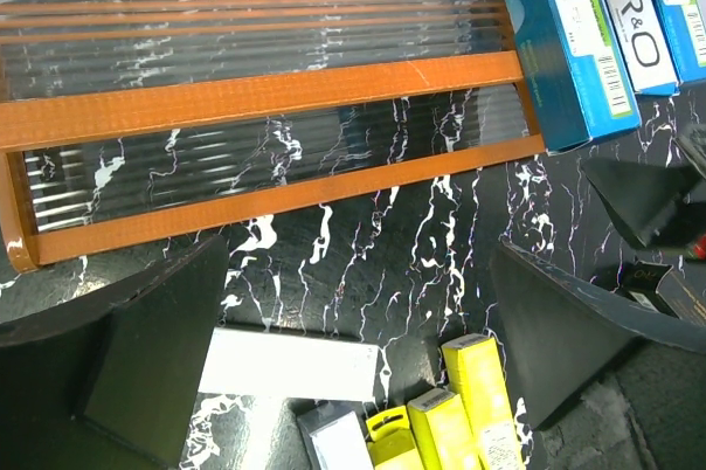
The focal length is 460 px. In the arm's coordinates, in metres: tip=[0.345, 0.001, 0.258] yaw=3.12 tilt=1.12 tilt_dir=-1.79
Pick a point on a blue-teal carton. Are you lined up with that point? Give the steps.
Blue-teal carton: at (569, 52)
Going straight down, the gripper lands at: (249, 276)
Offset right in the picture ≈ 0.151 m
Offset up in the picture ≈ 0.131 m
Picture right, in the arm's axes = (cos(yaw), sin(yaw)) = (cos(3.12), sin(3.12)) = (-1.000, 0.022)
Picture up, in the arm's axes = (-sin(yaw), cos(yaw)) = (-0.022, -1.000)
Move = offset right × picture right + offset up × picture up = 0.151 × (-1.000, 0.022) + 0.131 × (-0.022, -1.000) = (-0.154, -0.128) m
Goal = tip + move = (0.345, 0.001) + (-0.154, -0.128) = (0.191, -0.127) m
Distance to move = √((-0.154)² + (-0.128)²) = 0.200 m
Lined up (within 0.02 m)? 0.200 ≥ 0.02, so no
